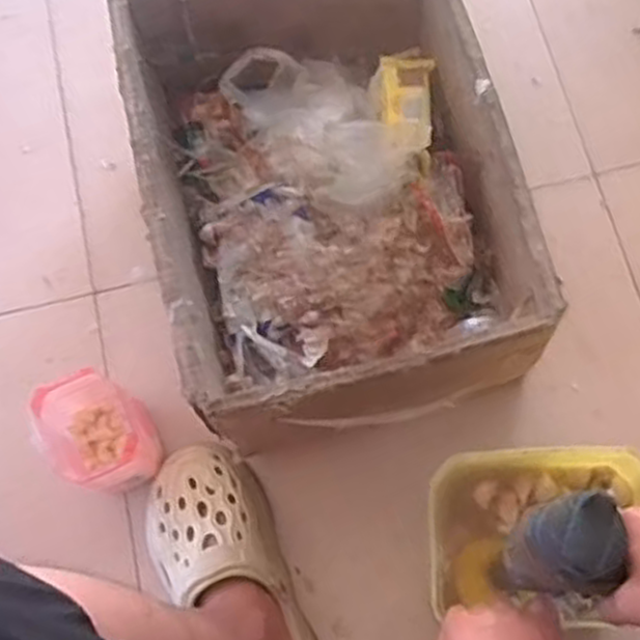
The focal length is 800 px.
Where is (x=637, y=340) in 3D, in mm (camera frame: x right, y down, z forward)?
(345, 22, 835)

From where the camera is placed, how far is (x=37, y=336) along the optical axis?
2.966 ft

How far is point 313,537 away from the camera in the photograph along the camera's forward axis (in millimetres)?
810

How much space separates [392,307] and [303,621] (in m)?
0.322

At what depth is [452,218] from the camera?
0.809 m

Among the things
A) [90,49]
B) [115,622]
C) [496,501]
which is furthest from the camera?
[90,49]

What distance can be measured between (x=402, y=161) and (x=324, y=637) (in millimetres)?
489

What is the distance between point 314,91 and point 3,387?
45.5cm

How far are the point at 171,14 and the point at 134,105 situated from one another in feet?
0.456

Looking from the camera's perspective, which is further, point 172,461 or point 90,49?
point 90,49

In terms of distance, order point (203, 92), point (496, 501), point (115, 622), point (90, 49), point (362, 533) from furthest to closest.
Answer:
1. point (90, 49)
2. point (203, 92)
3. point (362, 533)
4. point (496, 501)
5. point (115, 622)

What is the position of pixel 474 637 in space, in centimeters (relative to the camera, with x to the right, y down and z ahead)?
(10.9, 22.4, 54.6)

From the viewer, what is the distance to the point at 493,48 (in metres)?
0.973

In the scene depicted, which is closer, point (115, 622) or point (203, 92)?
point (115, 622)

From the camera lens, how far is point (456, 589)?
0.657 metres

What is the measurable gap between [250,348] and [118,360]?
174 mm

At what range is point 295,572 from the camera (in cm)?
80.2

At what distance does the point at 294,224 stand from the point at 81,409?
11.13 inches

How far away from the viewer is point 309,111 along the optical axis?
84.1cm

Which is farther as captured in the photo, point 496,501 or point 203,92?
point 203,92

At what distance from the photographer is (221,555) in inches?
28.99

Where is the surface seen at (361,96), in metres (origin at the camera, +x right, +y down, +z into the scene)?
(0.047, -0.243, 0.883)

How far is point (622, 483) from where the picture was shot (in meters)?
0.657
